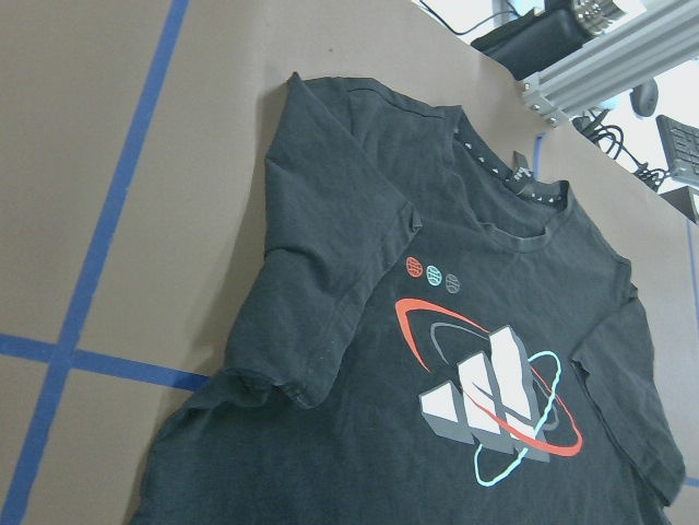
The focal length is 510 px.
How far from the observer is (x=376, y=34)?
0.463m

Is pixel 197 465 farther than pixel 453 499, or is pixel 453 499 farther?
pixel 453 499

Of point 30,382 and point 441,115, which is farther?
point 441,115

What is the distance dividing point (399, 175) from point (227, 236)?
0.564ft

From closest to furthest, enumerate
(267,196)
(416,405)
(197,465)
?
(197,465), (267,196), (416,405)

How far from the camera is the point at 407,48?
487 mm

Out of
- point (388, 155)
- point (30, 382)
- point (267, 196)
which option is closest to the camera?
point (30, 382)

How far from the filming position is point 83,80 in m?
0.297

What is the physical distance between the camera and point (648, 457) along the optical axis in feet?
1.771

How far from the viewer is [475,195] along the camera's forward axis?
491 mm

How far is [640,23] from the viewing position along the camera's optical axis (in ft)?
1.589

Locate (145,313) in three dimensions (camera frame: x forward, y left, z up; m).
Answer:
(0.289, 0.116, -0.027)

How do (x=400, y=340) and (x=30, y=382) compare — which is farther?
(x=400, y=340)

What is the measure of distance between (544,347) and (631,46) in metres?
0.305

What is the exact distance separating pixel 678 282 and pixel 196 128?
717 millimetres

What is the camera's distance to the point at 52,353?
25.8 cm

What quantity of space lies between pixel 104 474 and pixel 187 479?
42mm

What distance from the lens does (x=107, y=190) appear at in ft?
0.954

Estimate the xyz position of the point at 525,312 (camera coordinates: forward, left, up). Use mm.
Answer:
(498, -172, -46)

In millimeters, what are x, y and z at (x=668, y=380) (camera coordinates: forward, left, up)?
(651, -410, -147)

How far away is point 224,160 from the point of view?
34.2cm

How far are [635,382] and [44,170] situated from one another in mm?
585

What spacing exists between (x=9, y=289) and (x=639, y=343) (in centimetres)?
61.0
